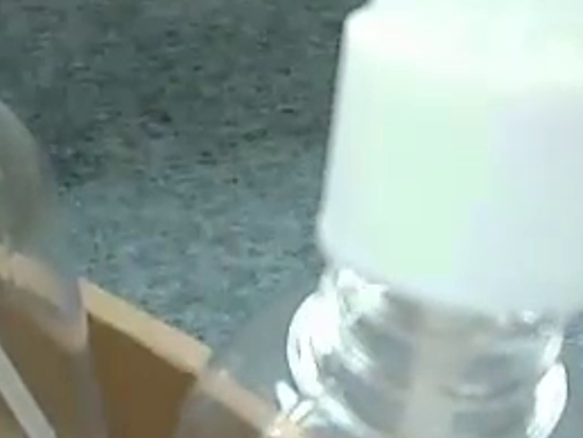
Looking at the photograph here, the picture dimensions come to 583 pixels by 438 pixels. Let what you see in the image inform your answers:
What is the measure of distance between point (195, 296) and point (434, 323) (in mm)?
149

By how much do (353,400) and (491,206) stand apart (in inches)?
0.94

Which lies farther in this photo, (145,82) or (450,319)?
(145,82)

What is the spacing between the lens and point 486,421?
0.084 metres

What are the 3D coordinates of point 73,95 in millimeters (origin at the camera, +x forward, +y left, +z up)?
(275, 58, 32)

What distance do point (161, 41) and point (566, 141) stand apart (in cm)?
23.8

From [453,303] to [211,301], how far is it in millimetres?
152

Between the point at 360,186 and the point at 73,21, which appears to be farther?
the point at 73,21

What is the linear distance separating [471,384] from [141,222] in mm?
167

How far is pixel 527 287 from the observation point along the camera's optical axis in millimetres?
73

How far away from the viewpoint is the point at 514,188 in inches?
2.74

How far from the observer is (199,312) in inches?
8.68

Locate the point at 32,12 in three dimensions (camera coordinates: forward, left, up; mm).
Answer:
(303, 75, 60)

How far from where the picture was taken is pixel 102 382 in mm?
170

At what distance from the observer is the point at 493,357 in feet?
0.265

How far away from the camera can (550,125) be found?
68mm

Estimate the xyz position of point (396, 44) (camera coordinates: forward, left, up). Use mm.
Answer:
(69, -7, 11)

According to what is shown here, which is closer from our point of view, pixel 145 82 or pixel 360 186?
pixel 360 186

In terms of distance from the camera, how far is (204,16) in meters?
0.306

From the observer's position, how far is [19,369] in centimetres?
12.9

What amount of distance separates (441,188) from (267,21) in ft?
0.796
